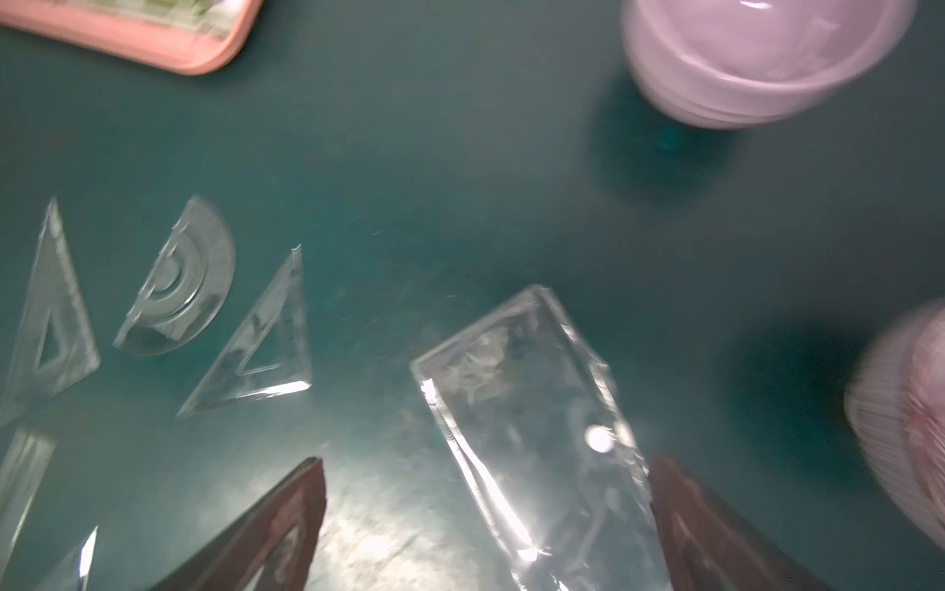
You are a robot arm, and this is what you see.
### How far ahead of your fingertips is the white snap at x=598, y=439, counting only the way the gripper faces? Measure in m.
Approx. 0.069 m.

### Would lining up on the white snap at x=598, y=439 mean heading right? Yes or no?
Yes.

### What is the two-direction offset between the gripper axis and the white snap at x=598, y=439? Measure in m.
0.063 m right and 0.066 m down.

